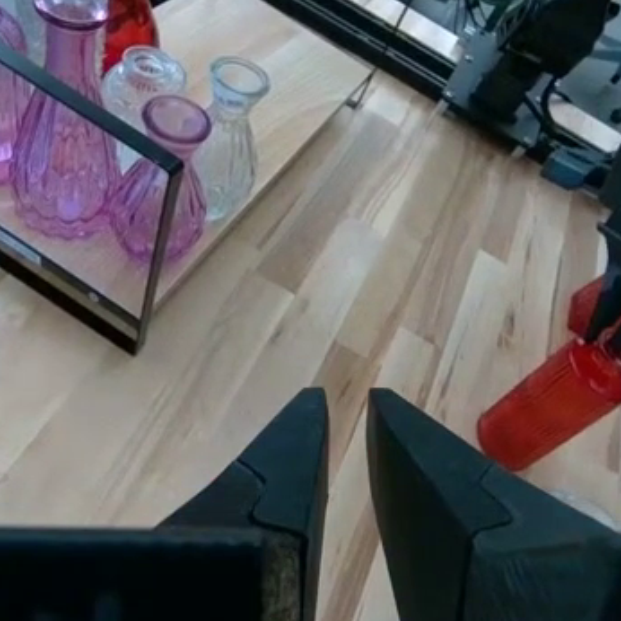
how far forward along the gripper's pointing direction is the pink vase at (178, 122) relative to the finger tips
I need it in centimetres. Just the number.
22.9
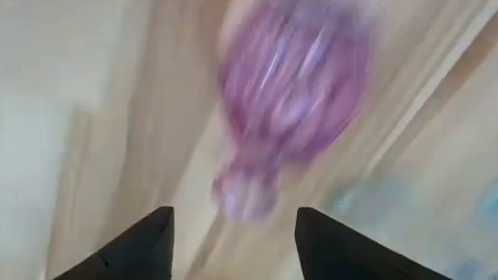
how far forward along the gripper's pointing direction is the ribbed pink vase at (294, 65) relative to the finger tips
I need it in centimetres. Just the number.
3.8
